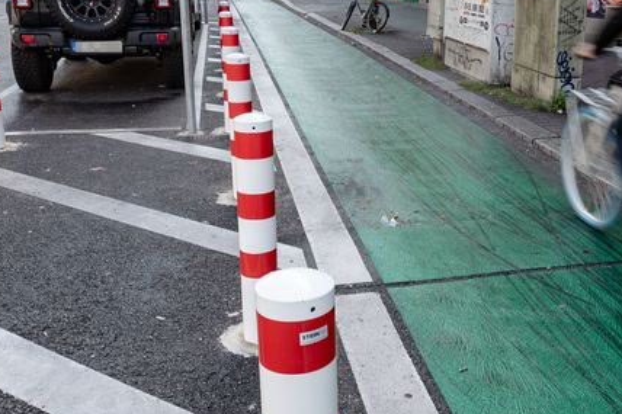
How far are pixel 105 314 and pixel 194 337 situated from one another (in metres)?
0.54

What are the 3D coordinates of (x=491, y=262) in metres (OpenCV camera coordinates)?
(1.03, 0.31, 4.30)

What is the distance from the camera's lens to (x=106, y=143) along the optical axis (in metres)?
7.44

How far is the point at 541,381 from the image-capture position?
10.2ft

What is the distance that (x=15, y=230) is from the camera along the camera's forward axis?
203 inches

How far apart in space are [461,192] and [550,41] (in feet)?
10.3

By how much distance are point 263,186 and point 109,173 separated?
3.42 meters

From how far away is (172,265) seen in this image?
176 inches

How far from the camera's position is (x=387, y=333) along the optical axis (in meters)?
3.55

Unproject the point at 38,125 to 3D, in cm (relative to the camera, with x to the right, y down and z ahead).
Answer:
(-278, -86, 830)

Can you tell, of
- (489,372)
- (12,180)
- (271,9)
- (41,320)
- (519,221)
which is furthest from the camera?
(271,9)

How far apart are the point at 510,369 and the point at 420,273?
1.06 meters

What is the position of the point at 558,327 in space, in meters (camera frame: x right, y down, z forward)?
(1.15, 0.56, 3.52)

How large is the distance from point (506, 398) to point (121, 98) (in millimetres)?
7886

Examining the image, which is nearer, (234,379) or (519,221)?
(234,379)

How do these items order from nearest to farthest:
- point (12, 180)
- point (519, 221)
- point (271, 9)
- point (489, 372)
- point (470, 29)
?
point (489, 372) < point (519, 221) < point (12, 180) < point (470, 29) < point (271, 9)

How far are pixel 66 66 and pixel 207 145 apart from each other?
677 centimetres

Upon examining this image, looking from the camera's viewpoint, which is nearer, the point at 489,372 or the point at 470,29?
the point at 489,372

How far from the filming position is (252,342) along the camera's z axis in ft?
11.7

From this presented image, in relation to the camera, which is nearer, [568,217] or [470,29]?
[568,217]

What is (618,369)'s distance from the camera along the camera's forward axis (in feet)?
10.4

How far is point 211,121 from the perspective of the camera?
837 cm

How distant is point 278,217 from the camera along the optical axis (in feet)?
17.0
